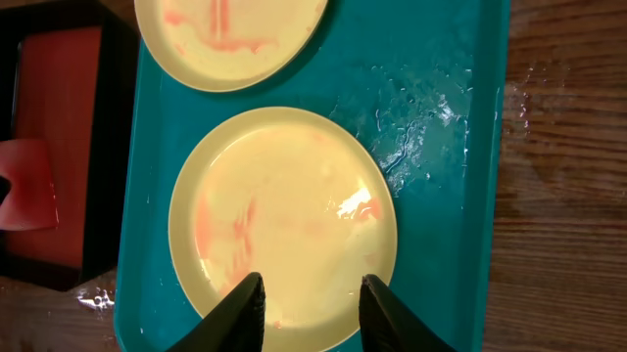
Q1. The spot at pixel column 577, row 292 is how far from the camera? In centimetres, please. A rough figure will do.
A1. Approx. 19 centimetres.

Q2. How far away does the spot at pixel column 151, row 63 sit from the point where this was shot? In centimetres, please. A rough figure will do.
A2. Approx. 30 centimetres.

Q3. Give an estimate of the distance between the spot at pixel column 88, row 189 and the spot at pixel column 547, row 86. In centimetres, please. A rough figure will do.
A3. Approx. 36 centimetres.

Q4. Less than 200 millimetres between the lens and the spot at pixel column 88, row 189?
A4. No.

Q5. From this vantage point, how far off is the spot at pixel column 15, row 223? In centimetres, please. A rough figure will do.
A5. Approx. 32 centimetres.

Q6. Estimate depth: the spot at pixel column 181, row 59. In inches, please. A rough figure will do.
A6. Approx. 11 inches.

